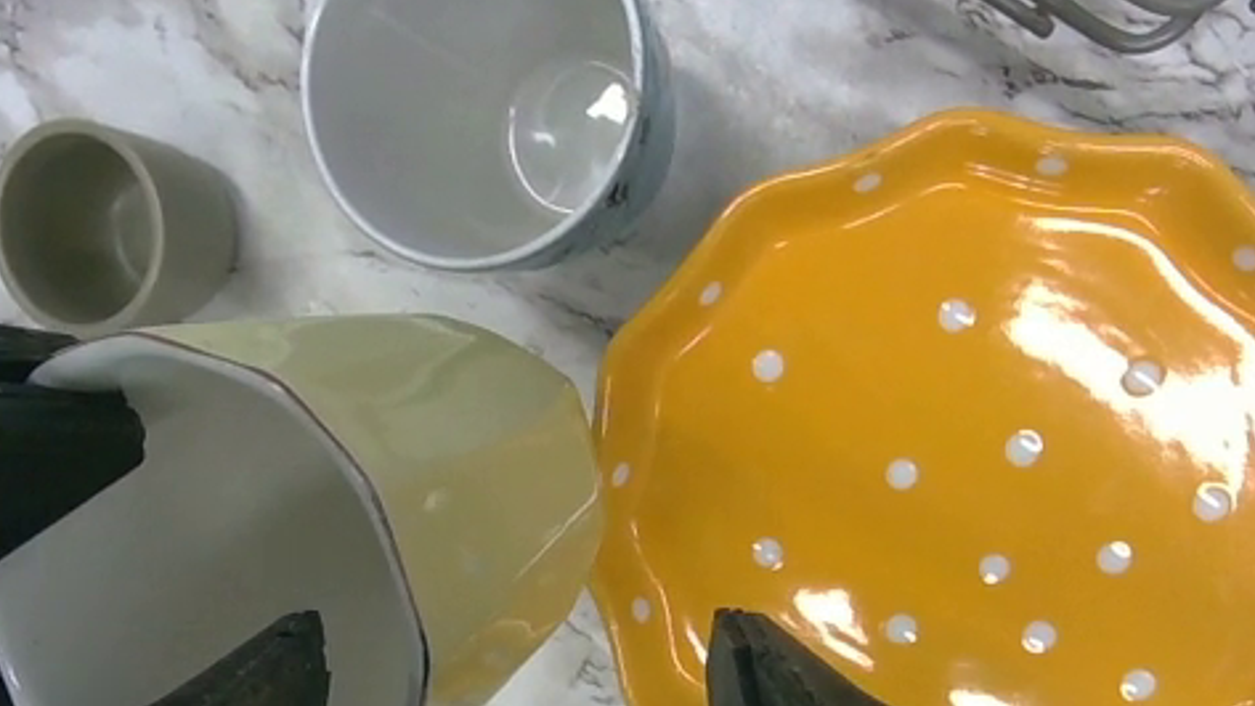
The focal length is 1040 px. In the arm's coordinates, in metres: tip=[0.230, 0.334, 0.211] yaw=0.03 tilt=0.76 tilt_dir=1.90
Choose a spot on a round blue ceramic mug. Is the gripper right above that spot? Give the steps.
Round blue ceramic mug: at (486, 83)
Going straight down, the gripper lands at: (691, 495)
Error right in the picture ≈ -0.063 m
Error up in the picture ≈ 0.118 m
Picture right, in the arm's axes = (cos(yaw), sin(yaw)) = (cos(0.03), sin(0.03)) = (1.000, 0.030)
Picture up, in the arm's axes = (-sin(yaw), cos(yaw)) = (-0.030, 1.000)
Move = error right * picture right + error up * picture up = -0.063 * (1.000, 0.030) + 0.118 * (-0.030, 1.000) = (-0.067, 0.116) m
New position = tip + move = (0.230, 0.334) + (-0.067, 0.116) = (0.163, 0.450) m
Distance to move = sqrt((-0.067)^2 + 0.116^2) = 0.134 m
Lined up (within 0.02 m)? 0.134 >= 0.02, so no
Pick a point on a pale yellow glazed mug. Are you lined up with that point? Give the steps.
Pale yellow glazed mug: at (386, 473)
Going straight down, the gripper lands at: (691, 495)
Error right in the picture ≈ -0.016 m
Error up in the picture ≈ 0.024 m
Picture right, in the arm's axes = (cos(yaw), sin(yaw)) = (cos(0.03), sin(0.03)) = (1.000, 0.030)
Picture up, in the arm's axes = (-sin(yaw), cos(yaw)) = (-0.030, 1.000)
Move = error right * picture right + error up * picture up = -0.016 * (1.000, 0.030) + 0.024 * (-0.030, 1.000) = (-0.017, 0.024) m
New position = tip + move = (0.230, 0.334) + (-0.017, 0.024) = (0.213, 0.358) m
Distance to move = sqrt((-0.017)^2 + 0.024^2) = 0.029 m
Lined up (within 0.02 m)? 0.029 >= 0.02, so no
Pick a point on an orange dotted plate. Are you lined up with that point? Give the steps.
Orange dotted plate: at (993, 402)
Going straight down, the gripper lands at: (691, 495)
Error right in the picture ≈ 0.077 m
Error up in the picture ≈ 0.026 m
Picture right, in the arm's axes = (cos(yaw), sin(yaw)) = (cos(0.03), sin(0.03)) = (1.000, 0.030)
Picture up, in the arm's axes = (-sin(yaw), cos(yaw)) = (-0.030, 1.000)
Move = error right * picture right + error up * picture up = 0.077 * (1.000, 0.030) + 0.026 * (-0.030, 1.000) = (0.076, 0.028) m
New position = tip + move = (0.230, 0.334) + (0.076, 0.028) = (0.306, 0.362) m
Distance to move = sqrt(0.076^2 + 0.028^2) = 0.081 m
Lined up (within 0.02 m)? 0.081 >= 0.02, so no
